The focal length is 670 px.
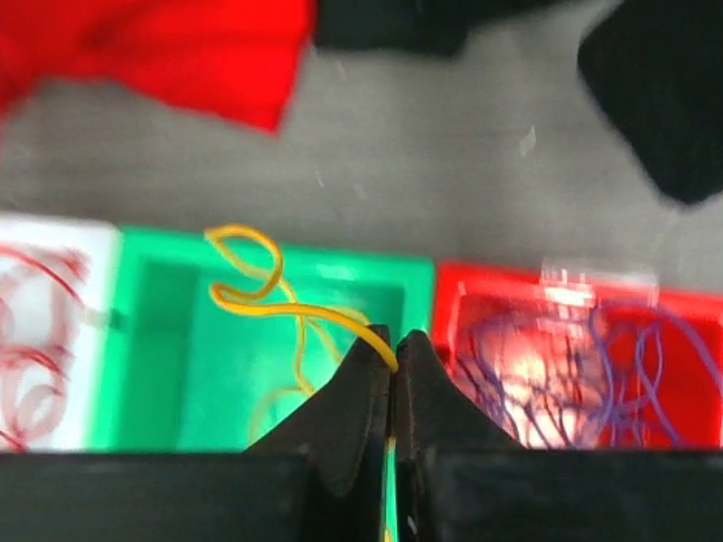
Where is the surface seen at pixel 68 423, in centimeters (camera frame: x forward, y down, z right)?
(25.2, 5.6, -10.7)

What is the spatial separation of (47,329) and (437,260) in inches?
7.48

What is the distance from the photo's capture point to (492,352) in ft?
1.046

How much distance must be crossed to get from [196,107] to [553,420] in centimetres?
23.1

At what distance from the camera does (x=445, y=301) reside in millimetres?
248

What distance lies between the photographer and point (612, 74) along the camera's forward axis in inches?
6.52

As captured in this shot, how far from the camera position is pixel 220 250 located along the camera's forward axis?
254 mm

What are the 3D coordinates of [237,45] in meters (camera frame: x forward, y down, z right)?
(0.332, -0.111, -0.061)

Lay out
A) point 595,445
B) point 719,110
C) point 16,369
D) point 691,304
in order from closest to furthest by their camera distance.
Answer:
point 719,110 → point 691,304 → point 595,445 → point 16,369

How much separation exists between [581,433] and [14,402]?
26.7 cm

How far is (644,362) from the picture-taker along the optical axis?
0.269 metres

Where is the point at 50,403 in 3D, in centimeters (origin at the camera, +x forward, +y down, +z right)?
(32.4, 6.3, -14.6)

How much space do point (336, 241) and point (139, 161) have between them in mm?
107

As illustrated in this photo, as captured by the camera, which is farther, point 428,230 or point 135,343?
point 428,230

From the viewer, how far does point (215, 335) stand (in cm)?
32.7

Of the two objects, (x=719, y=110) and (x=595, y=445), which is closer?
(x=719, y=110)

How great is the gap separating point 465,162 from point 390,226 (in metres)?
0.050

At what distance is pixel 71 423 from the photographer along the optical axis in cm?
25.1

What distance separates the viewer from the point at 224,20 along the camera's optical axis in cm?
33.2

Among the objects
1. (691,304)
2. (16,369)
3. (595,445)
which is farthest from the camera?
(16,369)

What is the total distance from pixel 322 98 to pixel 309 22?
0.124ft

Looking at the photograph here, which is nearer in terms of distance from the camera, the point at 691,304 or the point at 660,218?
the point at 691,304

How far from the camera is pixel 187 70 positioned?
332 mm
